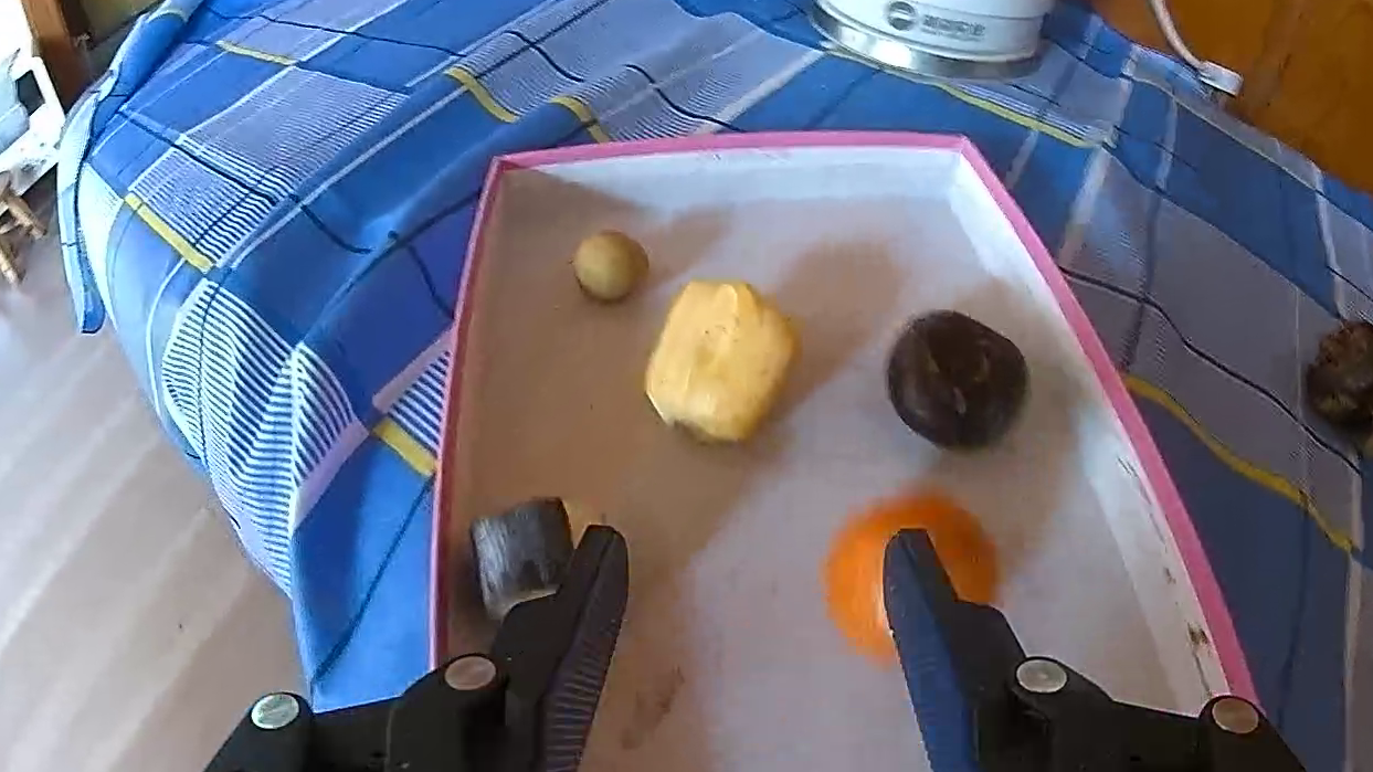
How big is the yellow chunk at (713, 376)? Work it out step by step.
Real size ≈ 4.3 cm
Edges: (692, 430), (751, 286)
Size in pixels = √((751 - 692)² + (430 - 286)²) = 156 px
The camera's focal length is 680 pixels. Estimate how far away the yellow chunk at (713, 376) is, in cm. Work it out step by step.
Distance from the camera = focal length · real size / size in pixels = 680 · 4.3 / 156 = 18.7 cm
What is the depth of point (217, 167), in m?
0.282
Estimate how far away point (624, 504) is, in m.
0.180
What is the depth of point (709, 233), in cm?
24.9
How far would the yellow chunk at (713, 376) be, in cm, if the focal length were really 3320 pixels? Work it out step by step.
Distance from the camera = focal length · real size / size in pixels = 3320 · 4.3 / 156 = 91.5 cm
